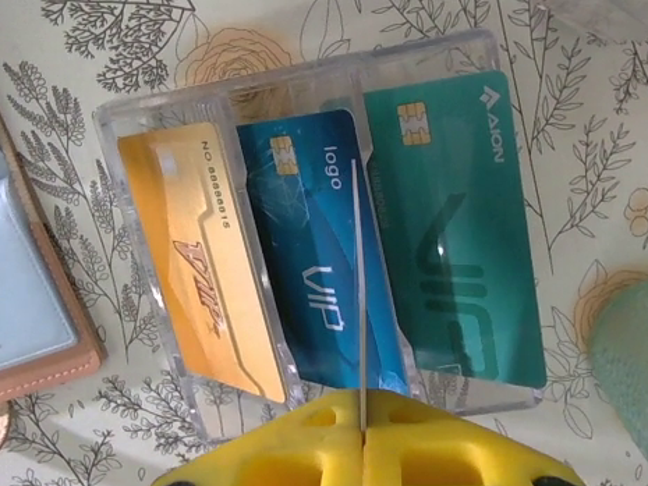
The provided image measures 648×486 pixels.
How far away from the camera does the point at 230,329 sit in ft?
0.563

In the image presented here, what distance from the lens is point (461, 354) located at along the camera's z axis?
0.519 feet

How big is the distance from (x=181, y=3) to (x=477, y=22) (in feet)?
0.327

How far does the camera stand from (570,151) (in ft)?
0.637

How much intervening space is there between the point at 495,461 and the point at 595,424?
193 millimetres

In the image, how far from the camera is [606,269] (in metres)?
0.208

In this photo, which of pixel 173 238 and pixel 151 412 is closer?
pixel 173 238

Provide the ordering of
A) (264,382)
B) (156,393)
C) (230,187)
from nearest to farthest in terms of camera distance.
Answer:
(230,187), (264,382), (156,393)

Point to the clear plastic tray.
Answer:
(310, 67)

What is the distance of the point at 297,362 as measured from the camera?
18.2 centimetres

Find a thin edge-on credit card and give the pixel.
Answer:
(358,279)

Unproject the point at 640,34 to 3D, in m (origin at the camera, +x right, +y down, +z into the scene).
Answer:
(0.090, -0.059, 0.145)

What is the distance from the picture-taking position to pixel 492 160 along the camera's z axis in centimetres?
13.2

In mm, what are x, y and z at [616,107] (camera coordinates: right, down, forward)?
(107, -49, 190)

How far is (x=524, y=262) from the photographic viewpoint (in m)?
0.137

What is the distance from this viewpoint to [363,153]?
13.5cm

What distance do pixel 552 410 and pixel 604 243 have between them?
7.3cm

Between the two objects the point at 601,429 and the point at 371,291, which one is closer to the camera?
the point at 371,291

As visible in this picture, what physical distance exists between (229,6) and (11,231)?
0.104 meters
